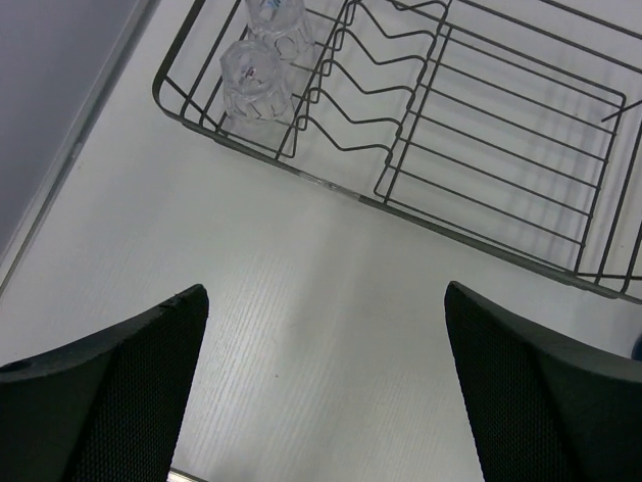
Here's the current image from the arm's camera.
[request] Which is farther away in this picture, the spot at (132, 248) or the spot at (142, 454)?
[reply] The spot at (132, 248).
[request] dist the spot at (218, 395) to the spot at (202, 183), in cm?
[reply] 19.9cm.
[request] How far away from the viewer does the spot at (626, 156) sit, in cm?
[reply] 41.0cm.
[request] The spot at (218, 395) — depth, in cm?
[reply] 36.0cm.
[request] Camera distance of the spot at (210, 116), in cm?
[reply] 39.9cm.
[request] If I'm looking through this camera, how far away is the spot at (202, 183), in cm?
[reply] 38.9cm.
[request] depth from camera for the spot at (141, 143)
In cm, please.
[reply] 39.3cm.
